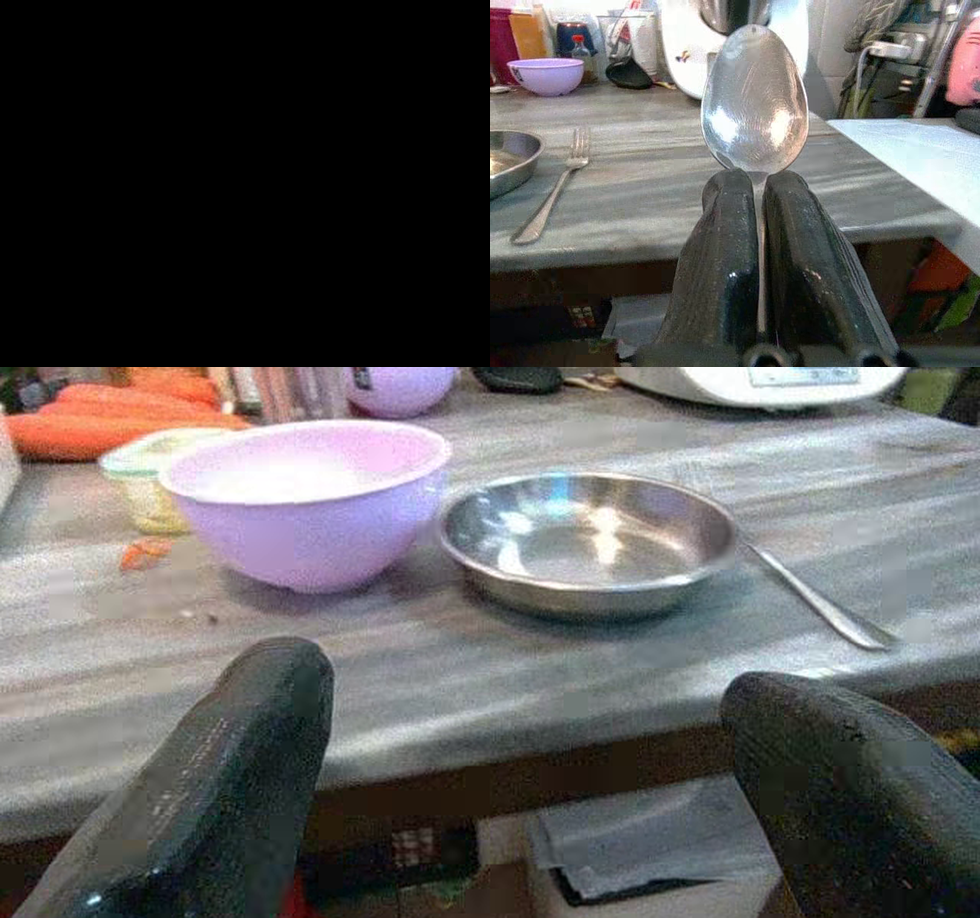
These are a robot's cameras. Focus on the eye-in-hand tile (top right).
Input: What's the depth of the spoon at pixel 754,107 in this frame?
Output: 125 millimeters.
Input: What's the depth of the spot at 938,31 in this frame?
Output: 569 millimeters.
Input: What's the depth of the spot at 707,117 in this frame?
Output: 131 millimeters.
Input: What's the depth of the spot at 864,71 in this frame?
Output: 770 millimeters.
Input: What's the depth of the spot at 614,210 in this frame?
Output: 269 millimeters.
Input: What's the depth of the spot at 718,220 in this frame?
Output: 69 millimeters.
